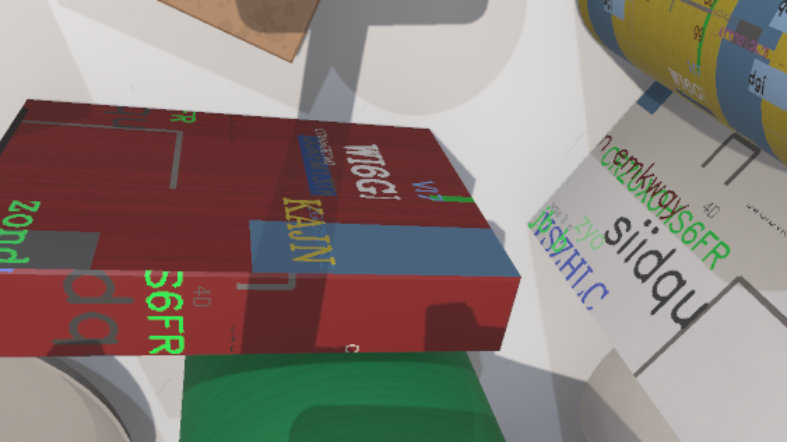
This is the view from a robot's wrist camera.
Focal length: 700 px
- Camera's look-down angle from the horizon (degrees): 59
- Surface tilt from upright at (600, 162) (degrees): 0
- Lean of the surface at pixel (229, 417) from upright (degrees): 0
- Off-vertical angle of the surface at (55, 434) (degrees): 90
